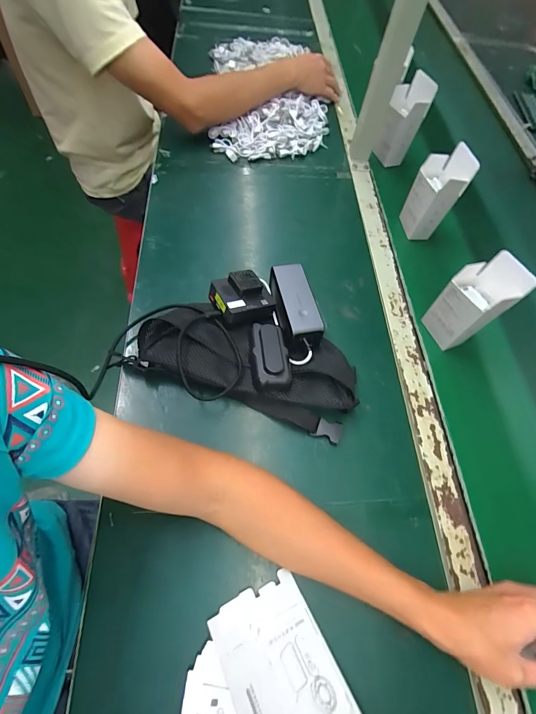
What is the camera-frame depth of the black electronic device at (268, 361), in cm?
47.5
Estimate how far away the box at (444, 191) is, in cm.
61.9
